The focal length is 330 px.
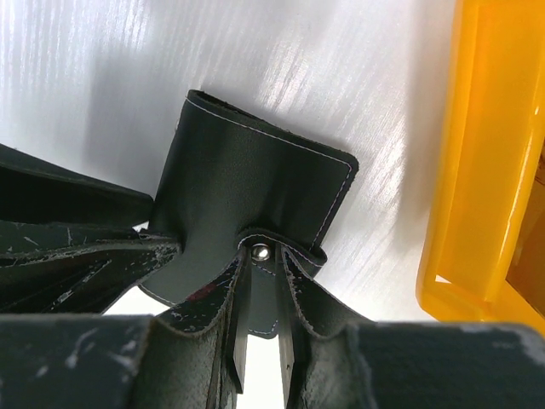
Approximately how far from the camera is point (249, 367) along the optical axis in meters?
0.201

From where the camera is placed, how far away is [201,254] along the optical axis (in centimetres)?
16.3

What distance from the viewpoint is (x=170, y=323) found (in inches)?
2.71

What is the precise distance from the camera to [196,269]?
0.550 feet

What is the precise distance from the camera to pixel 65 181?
0.422ft

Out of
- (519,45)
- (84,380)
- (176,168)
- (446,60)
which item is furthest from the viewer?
(176,168)

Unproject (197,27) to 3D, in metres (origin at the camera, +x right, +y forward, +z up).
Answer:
(-0.031, 0.137, 0.074)

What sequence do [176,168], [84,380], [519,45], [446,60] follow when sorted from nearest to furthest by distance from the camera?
[84,380]
[519,45]
[446,60]
[176,168]

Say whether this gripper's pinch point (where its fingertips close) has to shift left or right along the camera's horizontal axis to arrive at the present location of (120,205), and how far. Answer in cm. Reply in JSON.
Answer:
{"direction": "left", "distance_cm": 6.6}

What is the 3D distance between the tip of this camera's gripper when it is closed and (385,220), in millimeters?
57

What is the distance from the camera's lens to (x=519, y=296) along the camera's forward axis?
0.110 m

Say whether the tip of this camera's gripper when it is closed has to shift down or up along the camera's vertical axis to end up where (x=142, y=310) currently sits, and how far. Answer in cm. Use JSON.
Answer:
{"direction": "down", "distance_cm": 4.2}

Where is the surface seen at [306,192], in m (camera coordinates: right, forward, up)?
(0.015, 0.140, 0.006)

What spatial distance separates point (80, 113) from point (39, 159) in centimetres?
4.2

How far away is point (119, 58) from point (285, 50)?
0.075 metres

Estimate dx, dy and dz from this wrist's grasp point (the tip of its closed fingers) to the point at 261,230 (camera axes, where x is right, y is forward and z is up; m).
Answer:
(-0.001, 0.001, 0.010)

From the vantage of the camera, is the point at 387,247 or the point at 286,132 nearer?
the point at 286,132

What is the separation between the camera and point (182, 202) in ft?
0.509

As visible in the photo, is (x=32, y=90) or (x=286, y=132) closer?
(x=286, y=132)

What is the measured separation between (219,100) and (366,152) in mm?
68

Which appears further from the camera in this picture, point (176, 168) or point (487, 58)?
point (176, 168)

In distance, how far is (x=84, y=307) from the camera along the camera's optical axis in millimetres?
134

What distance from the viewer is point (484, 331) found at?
3.3 cm

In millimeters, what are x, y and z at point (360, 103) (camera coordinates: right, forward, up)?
(36, 137, 43)

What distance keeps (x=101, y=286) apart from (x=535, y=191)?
0.160 metres

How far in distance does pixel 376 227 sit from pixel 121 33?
143 millimetres

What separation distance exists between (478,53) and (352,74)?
48 mm
